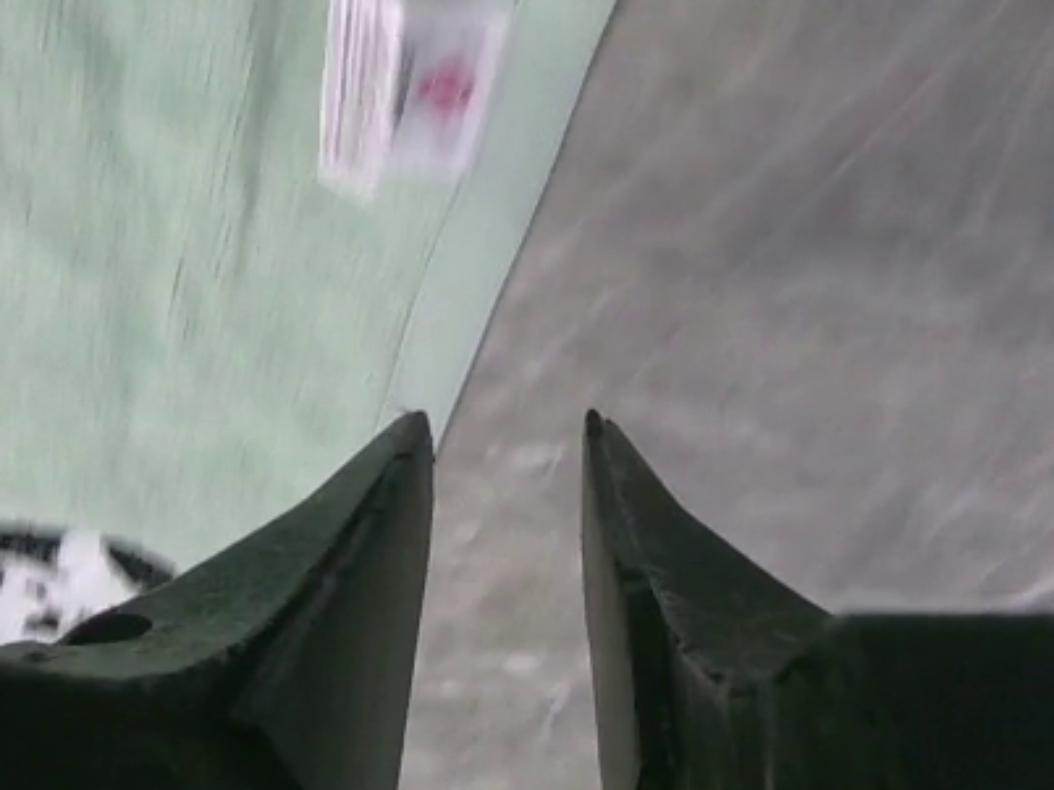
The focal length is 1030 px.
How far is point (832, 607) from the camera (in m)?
0.26
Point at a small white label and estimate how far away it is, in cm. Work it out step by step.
Location: (410, 51)
Edges: (325, 82), (486, 105)
Apparent span = sqrt((486 - 325)^2 + (105 - 82)^2) = 163 px
Real span: about 2.8 cm
Depth = focal length * real span / apparent span = 1030 * 2.8 / 163 = 17.7 cm
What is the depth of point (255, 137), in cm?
18.0
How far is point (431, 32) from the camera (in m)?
0.17
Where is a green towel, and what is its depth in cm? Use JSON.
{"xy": [22, 261], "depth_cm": 18.8}
